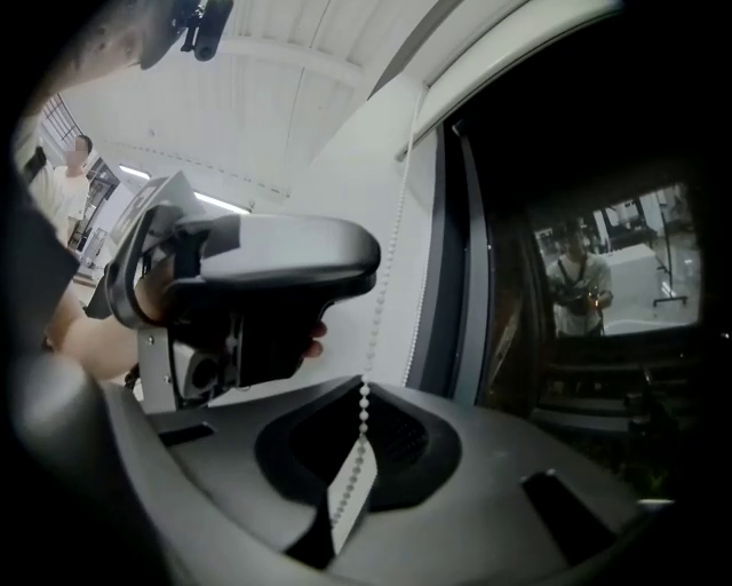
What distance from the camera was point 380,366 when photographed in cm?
21.0

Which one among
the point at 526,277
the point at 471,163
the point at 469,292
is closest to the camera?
the point at 526,277

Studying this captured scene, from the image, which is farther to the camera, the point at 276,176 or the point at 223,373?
the point at 276,176

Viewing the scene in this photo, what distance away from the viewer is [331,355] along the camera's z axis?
0.183 metres

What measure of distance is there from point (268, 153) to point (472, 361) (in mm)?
2362

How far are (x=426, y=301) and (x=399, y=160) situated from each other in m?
0.277

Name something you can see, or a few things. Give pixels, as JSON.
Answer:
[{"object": "white tag", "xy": [350, 491]}]

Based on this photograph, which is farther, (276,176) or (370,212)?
(276,176)

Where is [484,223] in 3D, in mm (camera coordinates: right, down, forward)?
(191, -108, 236)

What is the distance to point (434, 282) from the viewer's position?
0.245m

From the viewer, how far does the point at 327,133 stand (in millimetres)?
1164

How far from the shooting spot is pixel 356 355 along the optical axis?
196 mm

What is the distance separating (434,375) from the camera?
20.8cm

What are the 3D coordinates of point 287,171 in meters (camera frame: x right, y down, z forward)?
(-0.916, -1.392, 1.659)

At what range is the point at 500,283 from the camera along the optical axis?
0.196 meters

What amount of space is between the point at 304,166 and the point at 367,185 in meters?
1.905

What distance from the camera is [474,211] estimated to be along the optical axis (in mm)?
263

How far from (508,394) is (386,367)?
5.94 inches
